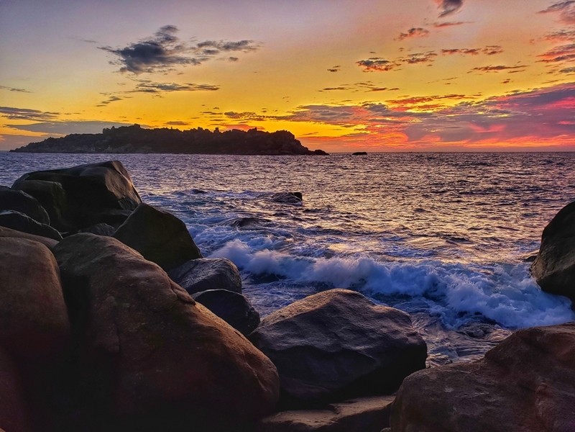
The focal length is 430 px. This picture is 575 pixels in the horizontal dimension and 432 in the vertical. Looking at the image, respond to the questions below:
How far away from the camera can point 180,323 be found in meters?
3.89

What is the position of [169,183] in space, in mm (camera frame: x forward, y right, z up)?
(34188, -9502, 2628)

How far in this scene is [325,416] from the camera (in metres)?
4.12

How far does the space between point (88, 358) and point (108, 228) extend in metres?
7.22

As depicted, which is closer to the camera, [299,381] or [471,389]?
[471,389]

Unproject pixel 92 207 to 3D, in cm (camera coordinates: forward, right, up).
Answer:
(1198, -549, 23)

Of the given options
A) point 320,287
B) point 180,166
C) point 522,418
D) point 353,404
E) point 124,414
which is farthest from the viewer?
point 180,166

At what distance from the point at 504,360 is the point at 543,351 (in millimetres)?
291

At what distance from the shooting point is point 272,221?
1709 centimetres

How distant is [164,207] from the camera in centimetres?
2111

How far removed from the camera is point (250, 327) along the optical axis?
604 centimetres

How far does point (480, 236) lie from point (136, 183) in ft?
86.2

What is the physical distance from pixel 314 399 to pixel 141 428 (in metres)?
1.78

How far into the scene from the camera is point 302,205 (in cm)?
2317

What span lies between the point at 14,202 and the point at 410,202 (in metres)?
20.5

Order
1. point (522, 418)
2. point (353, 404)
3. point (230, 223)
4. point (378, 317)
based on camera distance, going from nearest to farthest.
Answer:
point (522, 418), point (353, 404), point (378, 317), point (230, 223)

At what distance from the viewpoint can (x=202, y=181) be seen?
3684 centimetres

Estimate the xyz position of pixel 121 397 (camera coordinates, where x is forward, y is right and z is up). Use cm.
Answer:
(361, -141, -154)

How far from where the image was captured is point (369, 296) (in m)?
9.27

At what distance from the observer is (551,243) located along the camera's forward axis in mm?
9211

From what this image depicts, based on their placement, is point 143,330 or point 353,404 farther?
point 353,404

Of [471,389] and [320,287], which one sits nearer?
[471,389]

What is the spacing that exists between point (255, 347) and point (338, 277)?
5.61 m
